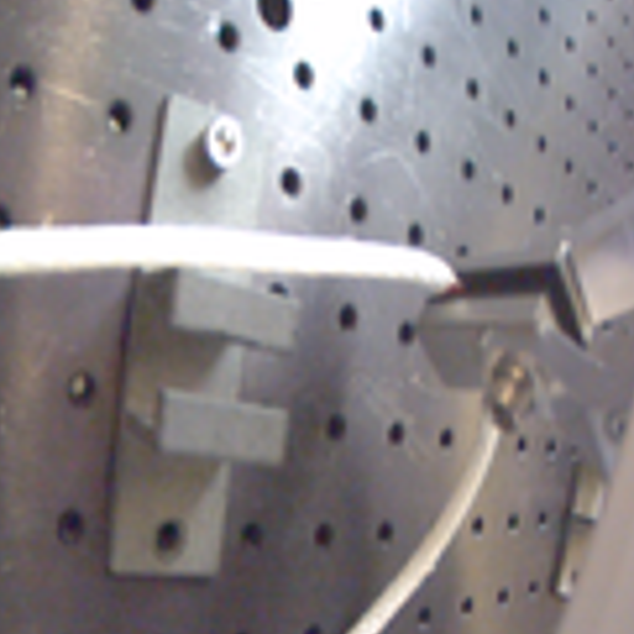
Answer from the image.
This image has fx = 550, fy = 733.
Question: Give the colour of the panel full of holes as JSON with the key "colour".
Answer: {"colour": "grey"}

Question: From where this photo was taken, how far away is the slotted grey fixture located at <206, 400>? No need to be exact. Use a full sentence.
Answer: The slotted grey fixture located at <206, 400> appears at a camera distance of 11 cm.

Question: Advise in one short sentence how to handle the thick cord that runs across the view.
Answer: Grip it gently and avoid bending it sharply or pulling hard on its end.

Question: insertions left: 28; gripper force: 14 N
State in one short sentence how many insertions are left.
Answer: There are 28 insertions left.

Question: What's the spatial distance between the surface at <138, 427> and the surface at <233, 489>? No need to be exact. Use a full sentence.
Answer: The distance from the surface at <138, 427> to the surface at <233, 489> is 4 cm.

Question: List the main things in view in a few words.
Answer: Perforated metal panel, grey bracket, screw, pale cables, connector

